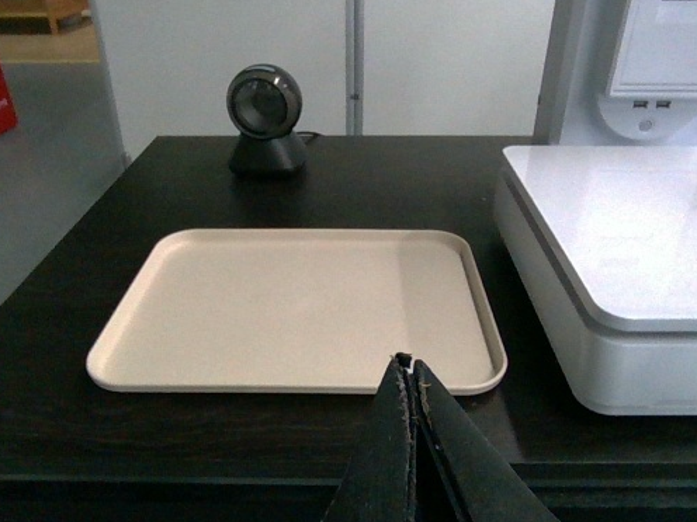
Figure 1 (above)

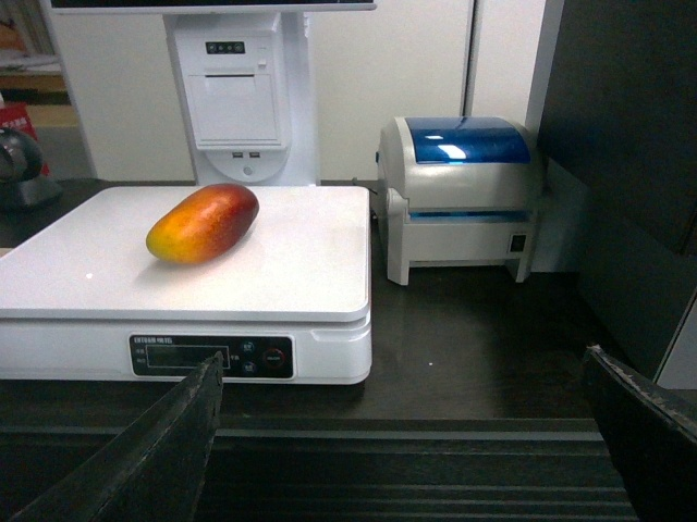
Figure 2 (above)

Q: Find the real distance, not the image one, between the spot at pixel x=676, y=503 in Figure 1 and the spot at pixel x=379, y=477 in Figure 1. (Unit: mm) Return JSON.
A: {"value_mm": 373}
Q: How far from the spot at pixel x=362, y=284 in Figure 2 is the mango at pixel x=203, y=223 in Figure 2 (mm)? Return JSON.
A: {"value_mm": 148}
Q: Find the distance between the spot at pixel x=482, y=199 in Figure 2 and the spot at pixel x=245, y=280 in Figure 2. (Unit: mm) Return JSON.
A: {"value_mm": 271}
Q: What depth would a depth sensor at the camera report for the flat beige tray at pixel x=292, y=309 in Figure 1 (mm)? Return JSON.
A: {"value_mm": 485}
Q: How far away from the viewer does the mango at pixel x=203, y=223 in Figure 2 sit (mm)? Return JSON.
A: {"value_mm": 383}
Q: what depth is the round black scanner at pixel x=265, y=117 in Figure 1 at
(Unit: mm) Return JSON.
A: {"value_mm": 698}
